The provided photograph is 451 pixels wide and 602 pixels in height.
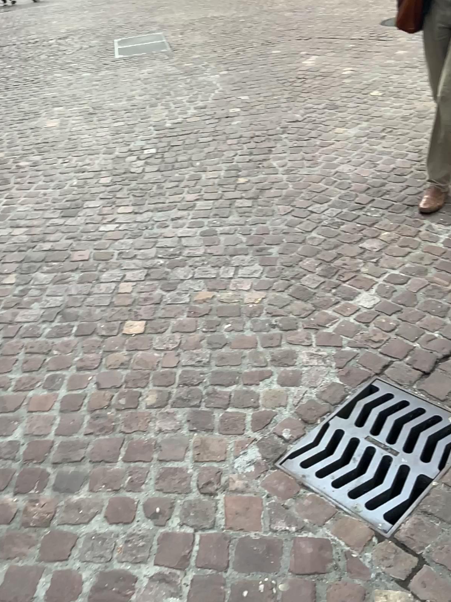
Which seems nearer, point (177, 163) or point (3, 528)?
point (3, 528)

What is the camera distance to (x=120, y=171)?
4.06m

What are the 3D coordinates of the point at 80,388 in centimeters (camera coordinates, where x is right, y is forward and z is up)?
(-53, 220, -32)

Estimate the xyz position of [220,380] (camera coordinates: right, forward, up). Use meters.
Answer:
(-0.02, 2.17, -0.28)

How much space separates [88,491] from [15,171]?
3.14 m

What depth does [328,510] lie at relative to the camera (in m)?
1.67

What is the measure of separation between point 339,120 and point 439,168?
1.54m

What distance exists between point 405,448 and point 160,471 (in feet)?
2.46

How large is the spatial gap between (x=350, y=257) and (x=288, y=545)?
5.03 ft

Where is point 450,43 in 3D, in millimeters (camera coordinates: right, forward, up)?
(1071, 2852, 1223)

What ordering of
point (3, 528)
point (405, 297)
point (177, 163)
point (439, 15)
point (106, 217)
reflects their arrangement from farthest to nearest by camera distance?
point (177, 163) > point (106, 217) > point (439, 15) > point (405, 297) > point (3, 528)

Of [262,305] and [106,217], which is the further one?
[106,217]

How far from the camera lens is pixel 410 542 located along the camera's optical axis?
61.3 inches

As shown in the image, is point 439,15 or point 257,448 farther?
point 439,15

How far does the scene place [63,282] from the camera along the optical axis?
2.87 meters

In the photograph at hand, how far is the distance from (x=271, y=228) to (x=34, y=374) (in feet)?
4.66

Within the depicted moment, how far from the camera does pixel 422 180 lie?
3.42 metres

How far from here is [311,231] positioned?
3047 millimetres

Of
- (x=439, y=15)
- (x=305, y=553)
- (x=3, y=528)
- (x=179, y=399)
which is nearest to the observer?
(x=305, y=553)

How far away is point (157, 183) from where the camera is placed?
3.81 meters

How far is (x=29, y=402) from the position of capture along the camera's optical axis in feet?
7.08

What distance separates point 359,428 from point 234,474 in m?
0.44

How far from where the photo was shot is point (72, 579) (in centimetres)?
154
